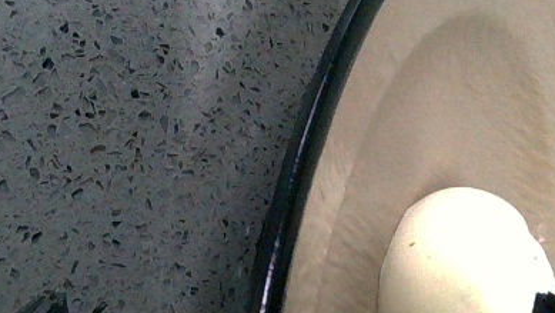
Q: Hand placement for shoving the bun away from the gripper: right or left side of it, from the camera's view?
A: Left.
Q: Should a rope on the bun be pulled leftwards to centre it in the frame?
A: Yes.
